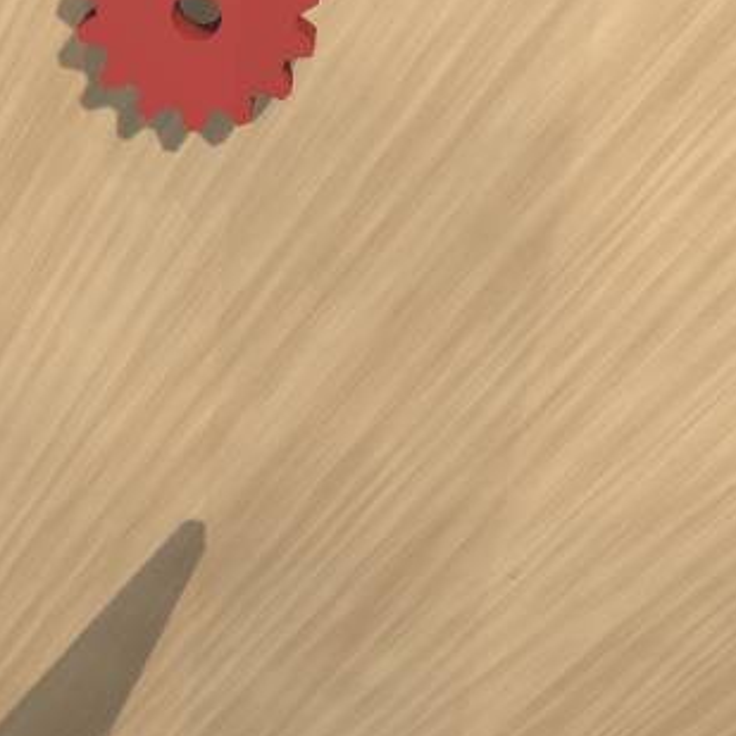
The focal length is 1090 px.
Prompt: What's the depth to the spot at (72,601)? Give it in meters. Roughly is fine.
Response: 0.28 meters.

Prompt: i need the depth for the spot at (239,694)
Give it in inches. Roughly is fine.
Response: 12 inches.

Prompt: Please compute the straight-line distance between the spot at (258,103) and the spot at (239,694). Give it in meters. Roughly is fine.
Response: 0.17 meters.

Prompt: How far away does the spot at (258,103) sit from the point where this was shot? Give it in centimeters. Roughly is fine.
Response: 21 centimeters.

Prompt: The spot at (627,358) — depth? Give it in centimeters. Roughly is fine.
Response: 24 centimeters.

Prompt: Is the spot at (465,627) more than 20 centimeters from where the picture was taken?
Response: Yes.

